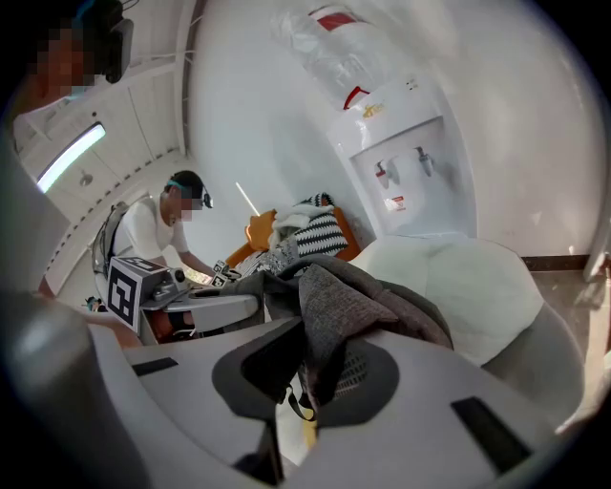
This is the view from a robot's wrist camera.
What depth does the camera see the point at column 221, row 133 at, in mm? 1090 millimeters
What's the distance between the point at column 240, row 119 and the point at column 241, row 314, in mm? 1353 millimeters
what depth is the point at column 241, row 314 at
Report lengths in mm. 133 millimeters
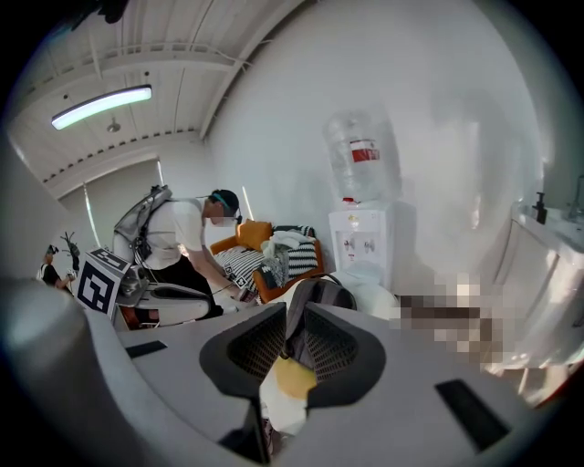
What depth does the camera see the point at column 271, row 284 at, in mm? 858 millimeters
What's the distance between the point at column 289, row 159 and the point at column 326, row 177, in mm? 406 millimeters
what depth is the point at column 184, row 169 at
Report lengths in mm. 2027 millimeters
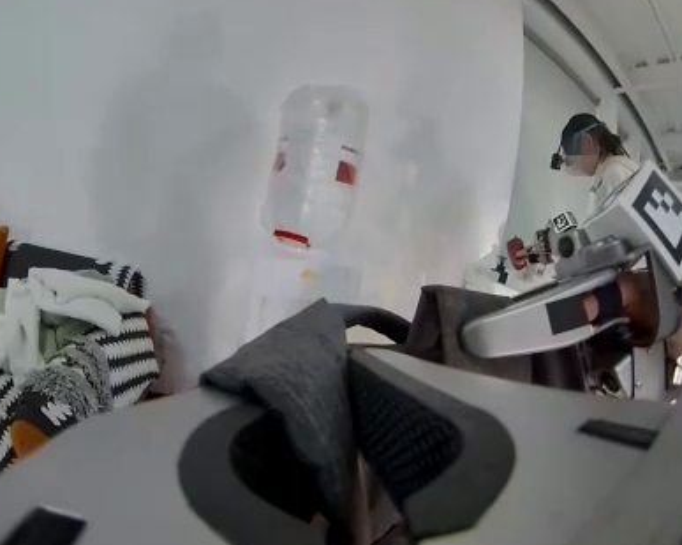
What depth does the camera see the point at column 131, row 27 at, in mm? 509 millimeters
What's the distance between the point at column 402, row 194 and the point at column 513, row 233, in mm? 799 millimeters
what depth is the point at column 494, row 55 at
Report lengths in mm. 1010 millimeters
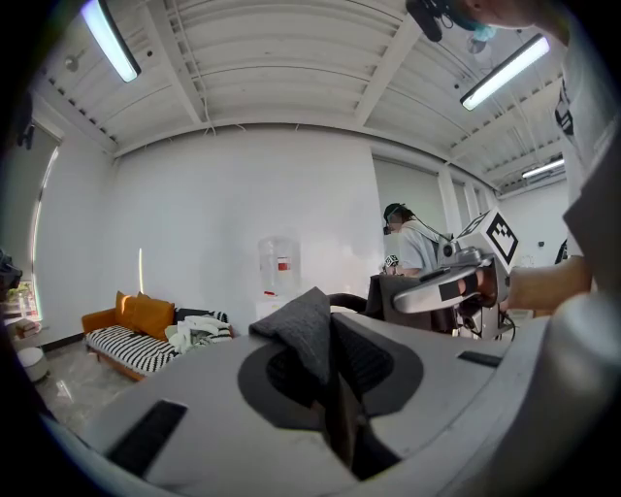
What depth does the camera see the point at column 195, row 310 at, in mm? 1073 millimeters
What's the distance between the point at column 422, row 179 and the point at column 308, row 191, in mm? 1926 millimeters
what depth is the point at column 218, row 149 at
Report lengths in mm. 1291 millimeters
